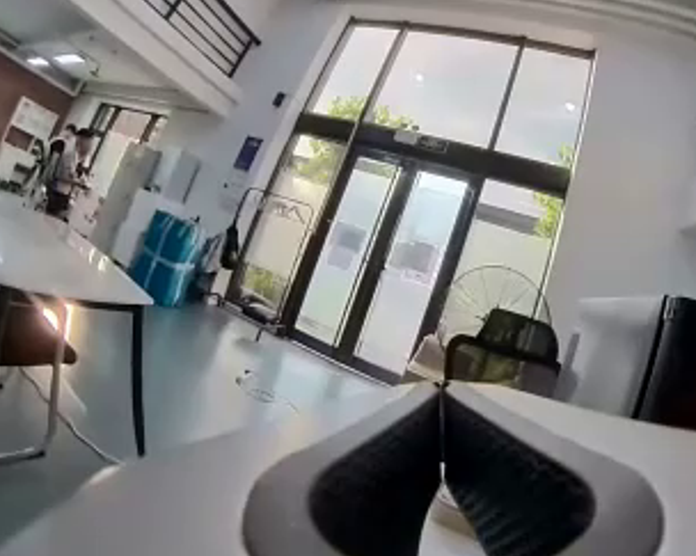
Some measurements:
In this image, which is closer: point (x=465, y=310) or point (x=459, y=154)? Point (x=465, y=310) is nearer.
Looking at this photo, what's the depth of point (x=541, y=259)? Its depth is about 3.04 meters.
Which has the lower depth value, point (x=381, y=312) or point (x=262, y=289)? That's point (x=381, y=312).
I'd like the distance from the camera to point (x=502, y=207). Looks like 3.24 meters.
Depth estimate for point (x=555, y=154), please. Looks like 3.01 meters.
